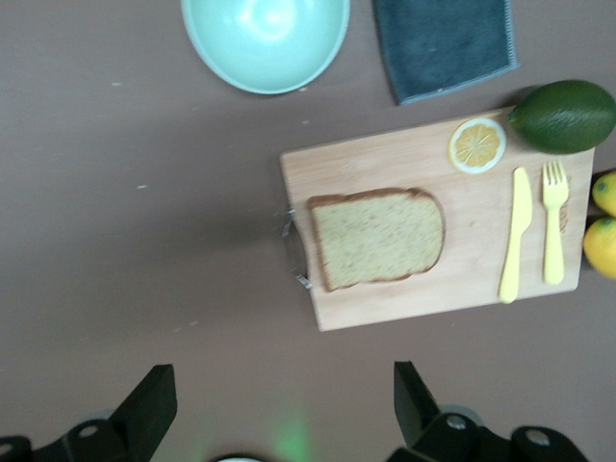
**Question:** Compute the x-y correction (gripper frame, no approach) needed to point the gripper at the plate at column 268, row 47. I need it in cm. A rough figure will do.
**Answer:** 3 centimetres left, 21 centimetres up

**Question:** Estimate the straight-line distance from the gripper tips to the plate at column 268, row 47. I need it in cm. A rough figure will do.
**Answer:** 30 centimetres

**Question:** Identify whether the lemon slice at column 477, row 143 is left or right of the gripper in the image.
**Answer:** right

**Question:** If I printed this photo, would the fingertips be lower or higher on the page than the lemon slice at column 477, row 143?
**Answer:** lower

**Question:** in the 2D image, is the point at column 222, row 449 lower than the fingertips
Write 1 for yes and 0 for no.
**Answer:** 1

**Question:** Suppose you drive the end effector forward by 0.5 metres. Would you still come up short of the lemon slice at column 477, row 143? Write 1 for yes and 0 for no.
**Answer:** 0

